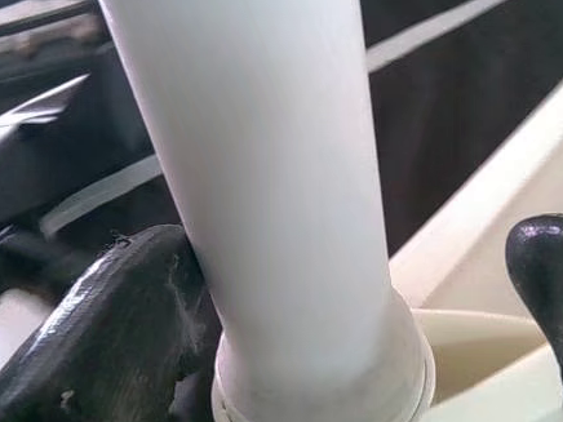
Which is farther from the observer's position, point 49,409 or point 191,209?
point 191,209

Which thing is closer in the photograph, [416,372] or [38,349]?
[38,349]

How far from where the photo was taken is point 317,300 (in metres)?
0.09

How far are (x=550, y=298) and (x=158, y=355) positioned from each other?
64 mm

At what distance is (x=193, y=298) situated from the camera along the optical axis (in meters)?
0.09

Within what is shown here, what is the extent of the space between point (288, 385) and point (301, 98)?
0.177ft

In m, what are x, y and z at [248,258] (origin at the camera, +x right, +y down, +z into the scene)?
(-0.005, 0.007, 0.084)

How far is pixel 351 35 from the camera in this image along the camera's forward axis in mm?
73

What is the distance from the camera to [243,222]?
0.08 meters

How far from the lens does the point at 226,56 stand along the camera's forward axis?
2.59 inches

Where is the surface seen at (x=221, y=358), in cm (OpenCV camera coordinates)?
(-1.2, 3.0, 10.9)

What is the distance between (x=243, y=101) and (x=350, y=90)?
0.02 m

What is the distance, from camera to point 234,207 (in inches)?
3.10

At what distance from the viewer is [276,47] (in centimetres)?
6.6

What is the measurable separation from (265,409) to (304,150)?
0.181 ft

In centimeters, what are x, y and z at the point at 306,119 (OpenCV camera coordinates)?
(0.3, -1.3, 7.1)

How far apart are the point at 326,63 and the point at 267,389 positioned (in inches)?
2.42

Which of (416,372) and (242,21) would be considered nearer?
(242,21)

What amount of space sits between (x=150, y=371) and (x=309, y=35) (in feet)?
0.17

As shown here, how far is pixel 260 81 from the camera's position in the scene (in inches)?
2.65

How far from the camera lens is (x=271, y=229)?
8.0 centimetres
